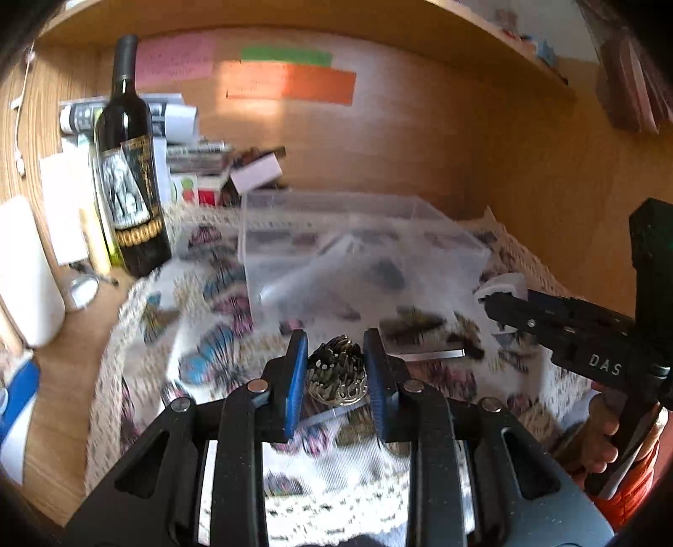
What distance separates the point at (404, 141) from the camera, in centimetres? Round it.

43

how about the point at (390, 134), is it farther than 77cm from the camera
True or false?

False

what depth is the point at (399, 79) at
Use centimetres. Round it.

35

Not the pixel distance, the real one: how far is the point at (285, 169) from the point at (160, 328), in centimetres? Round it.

33

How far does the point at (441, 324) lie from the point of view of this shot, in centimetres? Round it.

25

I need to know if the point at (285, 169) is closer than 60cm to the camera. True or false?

True

